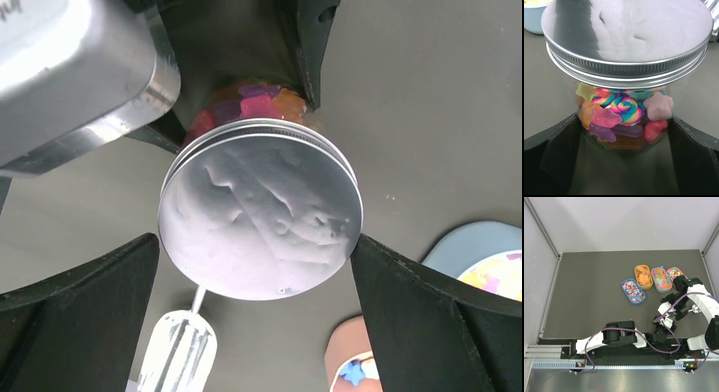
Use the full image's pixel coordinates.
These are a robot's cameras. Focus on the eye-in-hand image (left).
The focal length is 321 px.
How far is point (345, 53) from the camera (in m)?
0.188
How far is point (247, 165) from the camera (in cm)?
11.2
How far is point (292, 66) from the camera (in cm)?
19.1
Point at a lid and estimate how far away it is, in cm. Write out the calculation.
Pixel: (261, 218)
Endpoints: (159, 209), (361, 209)
Size in pixels = 361 - 159 = 202 px
Physical size ~ 7.8 cm
Distance = focal length * physical size / size in pixels = 321 * 7.8 / 202 = 12.4 cm
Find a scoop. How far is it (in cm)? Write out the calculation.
Pixel: (176, 355)
Endpoints: (152, 333), (215, 352)
Size in pixels = sqrt((215 - 152)**2 + (352 - 333)**2) = 66 px
Physical size ~ 5.8 cm
Distance = focal length * physical size / size in pixels = 321 * 5.8 / 66 = 28.2 cm
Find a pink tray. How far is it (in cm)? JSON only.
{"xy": [350, 357], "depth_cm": 28.2}
